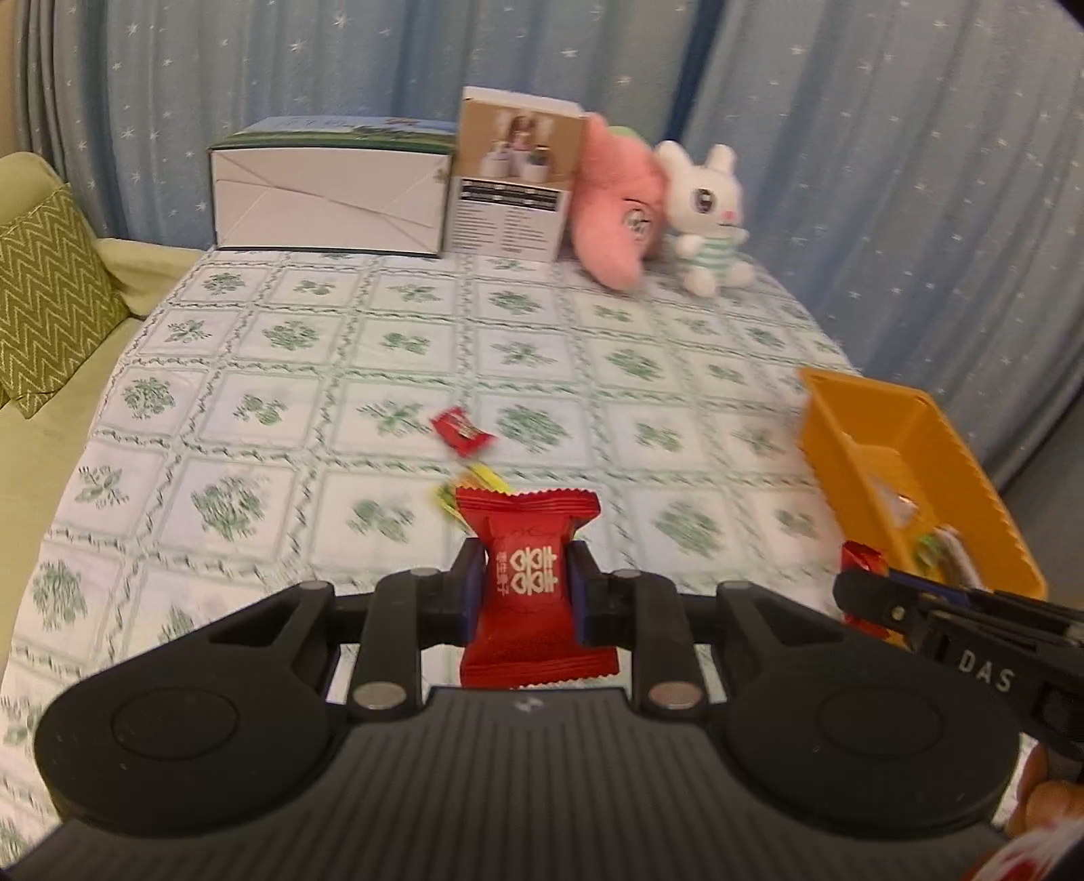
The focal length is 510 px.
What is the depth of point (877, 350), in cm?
87.8
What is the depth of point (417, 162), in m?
0.458
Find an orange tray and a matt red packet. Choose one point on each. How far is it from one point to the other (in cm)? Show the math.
Orange tray: at (874, 438), depth ≈ 43.7 cm
Matt red packet: at (453, 426), depth ≈ 33.6 cm
Offset across the image ≈ 41.0 cm
Depth offset = 43.7 - 33.6 = 10.1 cm
Straight-line distance = √(offset across the image² + depth offset²) = √(41.0² + 10.1²) = 42.2 cm
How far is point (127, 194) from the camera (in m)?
0.819
